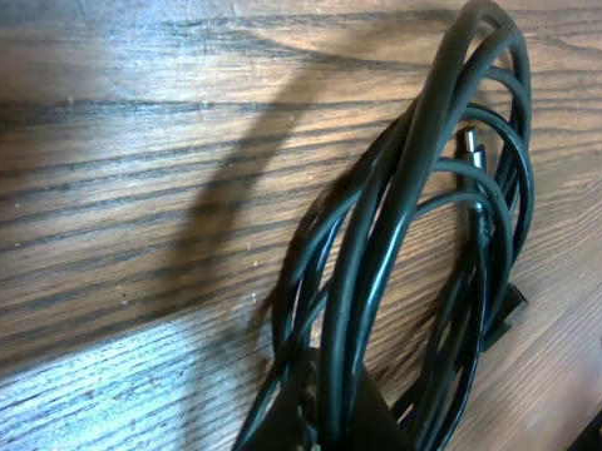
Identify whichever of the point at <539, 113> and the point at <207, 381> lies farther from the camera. The point at <539, 113> is farther.
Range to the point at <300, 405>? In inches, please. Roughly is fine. It's about 3 inches away.
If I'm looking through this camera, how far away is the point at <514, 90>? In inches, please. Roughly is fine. Around 5 inches.
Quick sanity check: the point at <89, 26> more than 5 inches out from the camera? no
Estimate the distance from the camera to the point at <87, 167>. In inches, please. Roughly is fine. I'd say 3 inches.
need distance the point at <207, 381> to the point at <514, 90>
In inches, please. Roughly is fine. That's roughly 5 inches.
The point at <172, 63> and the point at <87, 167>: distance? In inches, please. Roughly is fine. Looks like 1 inch.
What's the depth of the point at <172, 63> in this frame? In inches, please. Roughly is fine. 3 inches.
